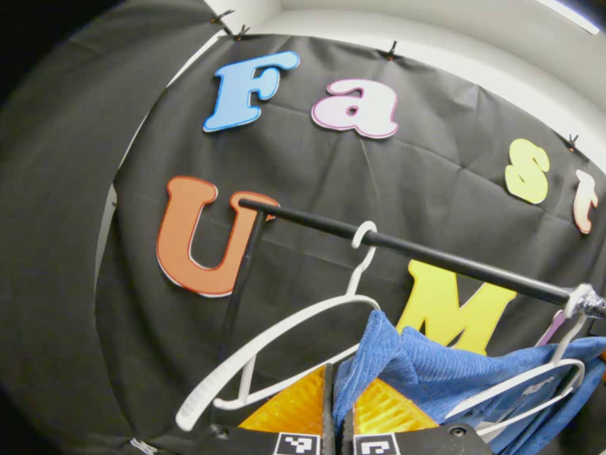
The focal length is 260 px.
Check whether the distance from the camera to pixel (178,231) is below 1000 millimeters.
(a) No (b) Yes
b

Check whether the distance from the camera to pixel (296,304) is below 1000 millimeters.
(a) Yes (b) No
a

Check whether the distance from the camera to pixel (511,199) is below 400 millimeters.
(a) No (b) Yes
a

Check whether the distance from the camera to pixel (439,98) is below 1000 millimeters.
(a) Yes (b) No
a

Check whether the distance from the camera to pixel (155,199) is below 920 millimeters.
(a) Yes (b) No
a

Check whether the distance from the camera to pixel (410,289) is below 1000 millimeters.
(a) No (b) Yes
b

